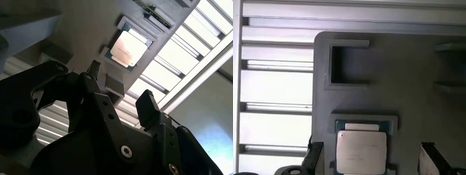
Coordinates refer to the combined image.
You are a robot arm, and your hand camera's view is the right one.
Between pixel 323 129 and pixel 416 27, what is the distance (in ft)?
0.410

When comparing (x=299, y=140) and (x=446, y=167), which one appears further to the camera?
(x=299, y=140)

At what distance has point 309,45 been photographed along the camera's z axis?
9.61 inches

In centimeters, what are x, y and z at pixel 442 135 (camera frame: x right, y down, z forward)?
(8.3, 4.3, 24.3)

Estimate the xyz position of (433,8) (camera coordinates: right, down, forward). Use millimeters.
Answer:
(76, -72, 238)

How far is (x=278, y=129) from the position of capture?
0.253 meters

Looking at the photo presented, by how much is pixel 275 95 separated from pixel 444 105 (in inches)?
6.05

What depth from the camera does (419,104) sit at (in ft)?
0.788

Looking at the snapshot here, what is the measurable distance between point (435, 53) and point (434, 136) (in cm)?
7.4

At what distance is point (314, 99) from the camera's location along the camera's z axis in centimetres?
24.1

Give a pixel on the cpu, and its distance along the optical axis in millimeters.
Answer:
(362,151), 231 millimeters

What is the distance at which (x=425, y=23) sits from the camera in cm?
23.9

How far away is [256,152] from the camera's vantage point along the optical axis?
0.257m

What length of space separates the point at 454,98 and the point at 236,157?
0.208 m

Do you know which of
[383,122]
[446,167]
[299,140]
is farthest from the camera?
[299,140]

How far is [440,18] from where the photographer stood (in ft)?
0.785

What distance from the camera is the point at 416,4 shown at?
23.9 centimetres

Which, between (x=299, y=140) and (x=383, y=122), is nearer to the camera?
(x=383, y=122)
